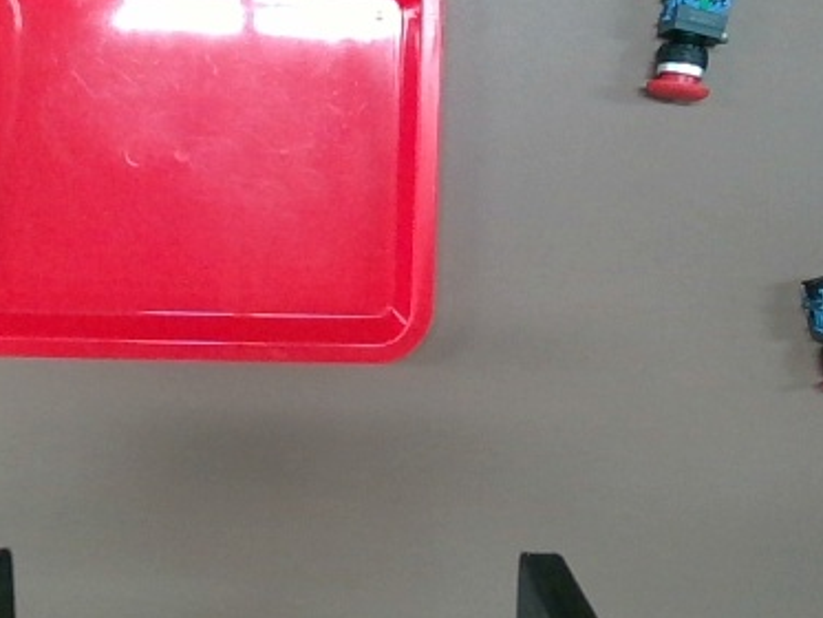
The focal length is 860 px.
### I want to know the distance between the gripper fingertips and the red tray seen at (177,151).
Around 0.426 metres, I'd say.

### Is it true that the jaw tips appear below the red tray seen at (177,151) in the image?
Yes.

